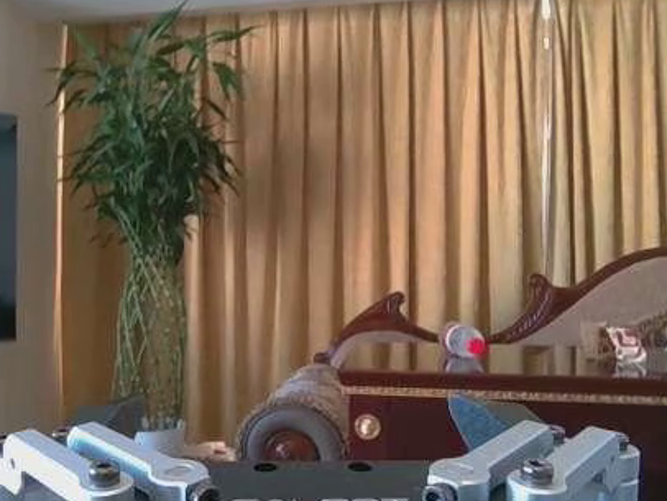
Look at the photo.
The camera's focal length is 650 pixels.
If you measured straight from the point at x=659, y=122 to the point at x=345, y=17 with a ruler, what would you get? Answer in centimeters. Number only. 159.8
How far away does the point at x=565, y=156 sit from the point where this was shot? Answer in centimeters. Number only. 323.1
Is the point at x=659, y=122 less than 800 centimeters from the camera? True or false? true
